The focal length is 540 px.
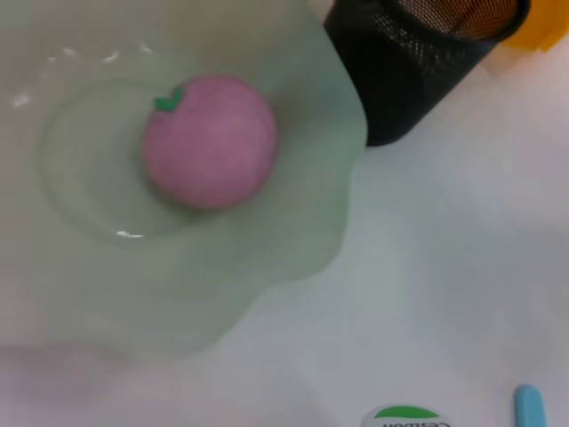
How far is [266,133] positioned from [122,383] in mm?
135

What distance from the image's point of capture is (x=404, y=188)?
1.072 ft

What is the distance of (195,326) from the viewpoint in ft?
0.733

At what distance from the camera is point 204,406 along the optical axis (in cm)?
26.0

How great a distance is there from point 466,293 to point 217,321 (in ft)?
0.531

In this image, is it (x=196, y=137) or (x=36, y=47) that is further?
(x=36, y=47)

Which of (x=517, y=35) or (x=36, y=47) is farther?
(x=517, y=35)

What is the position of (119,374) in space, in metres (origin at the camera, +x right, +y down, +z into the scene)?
(-0.074, 0.074, 0.255)

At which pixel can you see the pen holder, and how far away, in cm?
[408,63], 25.7 cm

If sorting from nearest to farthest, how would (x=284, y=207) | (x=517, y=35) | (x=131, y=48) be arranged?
1. (x=284, y=207)
2. (x=131, y=48)
3. (x=517, y=35)

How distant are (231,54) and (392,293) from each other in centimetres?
16.1

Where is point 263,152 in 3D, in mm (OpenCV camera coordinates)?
(-7, -30, 259)

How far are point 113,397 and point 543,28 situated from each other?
313 mm

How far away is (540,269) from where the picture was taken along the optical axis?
0.332 m

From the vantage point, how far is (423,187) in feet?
1.085

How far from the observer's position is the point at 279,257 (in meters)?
0.246

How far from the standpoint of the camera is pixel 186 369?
26.3 cm

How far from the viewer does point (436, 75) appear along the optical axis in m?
0.262

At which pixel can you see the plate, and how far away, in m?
(293,222), 0.260 m
